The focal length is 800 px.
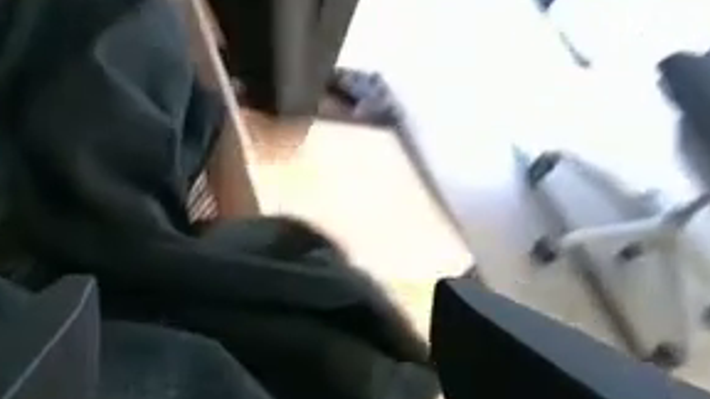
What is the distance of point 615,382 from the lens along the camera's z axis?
8.0 cm

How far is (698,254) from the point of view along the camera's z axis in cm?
249.1

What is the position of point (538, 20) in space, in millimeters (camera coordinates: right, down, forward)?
(725, -732, 3421)

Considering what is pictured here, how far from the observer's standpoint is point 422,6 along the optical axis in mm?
2970

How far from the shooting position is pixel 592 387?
0.079 m

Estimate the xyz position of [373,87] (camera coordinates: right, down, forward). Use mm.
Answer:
(14, -106, 761)

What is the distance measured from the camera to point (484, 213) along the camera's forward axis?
2.316 metres

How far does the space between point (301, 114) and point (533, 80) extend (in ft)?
9.801

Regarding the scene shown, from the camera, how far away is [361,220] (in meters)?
0.620

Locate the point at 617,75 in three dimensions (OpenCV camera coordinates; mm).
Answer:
(1038, -511, 3479)

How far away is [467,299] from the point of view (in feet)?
0.332

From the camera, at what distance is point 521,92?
115.45 inches

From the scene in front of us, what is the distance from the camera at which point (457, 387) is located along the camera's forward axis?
0.103 meters
